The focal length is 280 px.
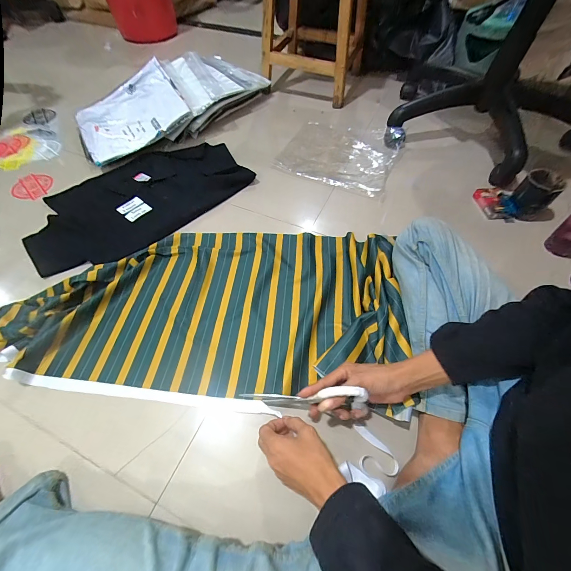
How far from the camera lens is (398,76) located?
45.79 inches

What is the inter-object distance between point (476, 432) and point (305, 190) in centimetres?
63.4

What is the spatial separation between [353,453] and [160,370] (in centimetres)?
36.6

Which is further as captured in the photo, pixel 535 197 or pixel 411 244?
pixel 535 197

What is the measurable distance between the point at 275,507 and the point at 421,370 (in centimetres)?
29.1

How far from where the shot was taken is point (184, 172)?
0.781 m

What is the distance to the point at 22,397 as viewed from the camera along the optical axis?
19.06 inches

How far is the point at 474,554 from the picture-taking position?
0.977ft

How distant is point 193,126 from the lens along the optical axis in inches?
34.90

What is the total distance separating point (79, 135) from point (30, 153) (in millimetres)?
172

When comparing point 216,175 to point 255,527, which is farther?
point 216,175

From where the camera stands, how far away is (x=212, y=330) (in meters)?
0.562

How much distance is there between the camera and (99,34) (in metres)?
1.326

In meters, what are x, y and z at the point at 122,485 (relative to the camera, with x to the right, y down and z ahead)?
(-0.243, 0.299, 0.416)

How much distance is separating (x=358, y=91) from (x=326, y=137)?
0.342m

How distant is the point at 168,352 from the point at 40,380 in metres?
0.219

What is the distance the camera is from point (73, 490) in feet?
1.341

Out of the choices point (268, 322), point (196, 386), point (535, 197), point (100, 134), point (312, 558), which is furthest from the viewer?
point (100, 134)

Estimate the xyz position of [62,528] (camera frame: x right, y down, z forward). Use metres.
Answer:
(-0.276, 0.300, 0.344)

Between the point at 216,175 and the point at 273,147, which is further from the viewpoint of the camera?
the point at 273,147

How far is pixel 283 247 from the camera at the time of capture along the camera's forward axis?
0.660 m

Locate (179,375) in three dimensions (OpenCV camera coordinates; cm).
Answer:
(-19.2, 16.4, 50.5)

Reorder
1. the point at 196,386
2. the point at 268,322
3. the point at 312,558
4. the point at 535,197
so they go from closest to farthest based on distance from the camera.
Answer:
the point at 312,558 < the point at 196,386 < the point at 268,322 < the point at 535,197
